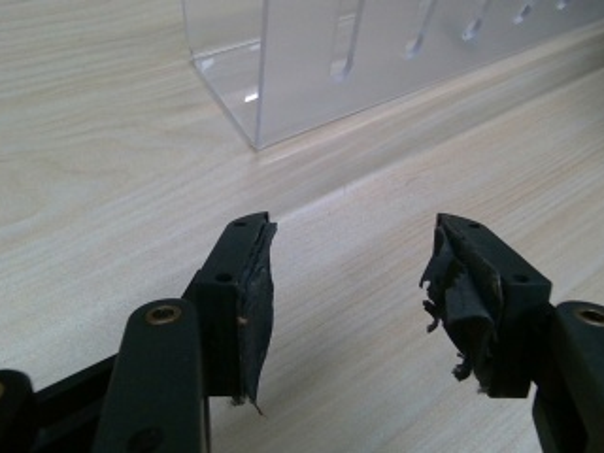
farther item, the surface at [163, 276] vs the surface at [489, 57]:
the surface at [489, 57]
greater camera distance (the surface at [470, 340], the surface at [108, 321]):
the surface at [108, 321]
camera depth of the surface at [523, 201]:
19.5 cm
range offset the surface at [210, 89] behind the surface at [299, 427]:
7.1 cm
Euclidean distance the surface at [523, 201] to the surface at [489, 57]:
10.3 cm
